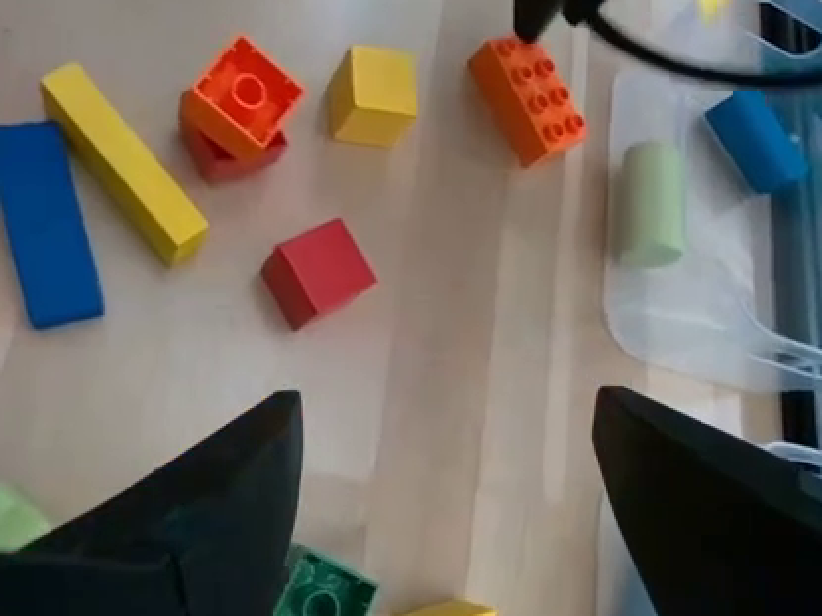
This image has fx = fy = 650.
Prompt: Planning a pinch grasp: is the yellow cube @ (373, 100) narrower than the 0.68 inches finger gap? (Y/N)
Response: N.

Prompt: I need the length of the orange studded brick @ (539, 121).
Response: around 2.5 inches

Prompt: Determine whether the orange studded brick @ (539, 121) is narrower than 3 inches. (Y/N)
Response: Y.

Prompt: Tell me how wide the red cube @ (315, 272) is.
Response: Close to 1.5 inches.

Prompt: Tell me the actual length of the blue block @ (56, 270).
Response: My estimate is 2.9 inches.

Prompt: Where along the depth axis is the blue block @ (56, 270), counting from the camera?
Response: It's 8.7 inches away.

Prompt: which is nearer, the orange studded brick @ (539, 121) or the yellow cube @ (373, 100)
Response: I'd say the yellow cube.

